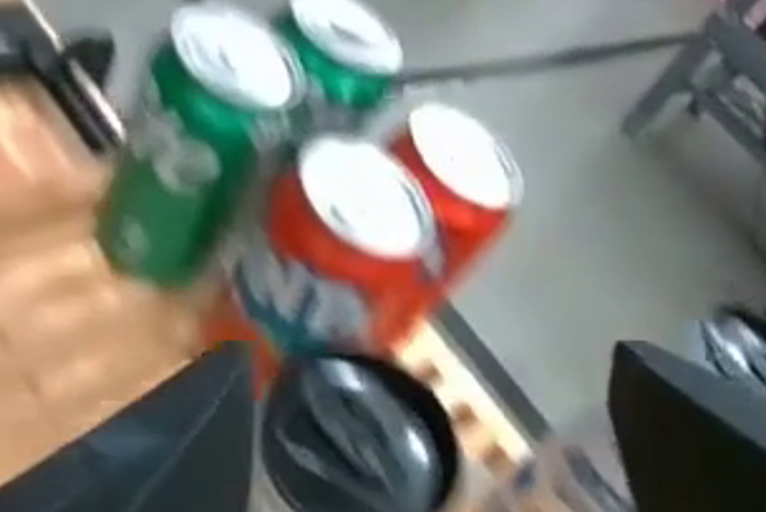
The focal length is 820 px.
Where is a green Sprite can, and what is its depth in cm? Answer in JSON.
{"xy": [217, 102], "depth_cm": 30.9}
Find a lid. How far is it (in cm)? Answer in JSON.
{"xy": [346, 31], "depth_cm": 36.8}
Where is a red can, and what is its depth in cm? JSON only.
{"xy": [328, 271], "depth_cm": 29.2}
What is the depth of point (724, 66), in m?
2.907
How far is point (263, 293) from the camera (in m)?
0.311
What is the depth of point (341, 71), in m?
0.358
